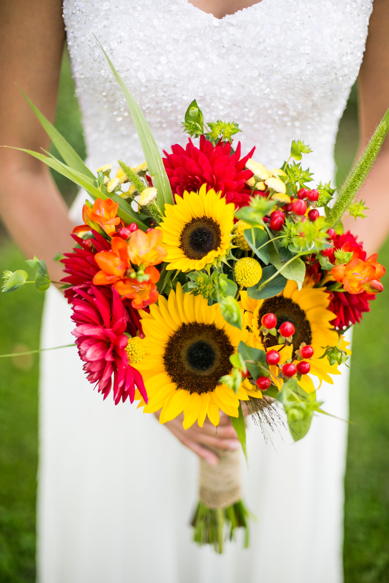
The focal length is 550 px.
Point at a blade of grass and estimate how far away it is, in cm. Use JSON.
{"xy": [147, 143], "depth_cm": 56.2}
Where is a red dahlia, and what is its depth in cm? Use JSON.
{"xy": [105, 344], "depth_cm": 51.7}
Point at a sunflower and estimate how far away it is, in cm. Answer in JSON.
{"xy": [189, 361], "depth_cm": 58.3}
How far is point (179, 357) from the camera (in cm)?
58.6
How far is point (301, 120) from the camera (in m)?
0.850
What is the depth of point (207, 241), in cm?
52.8
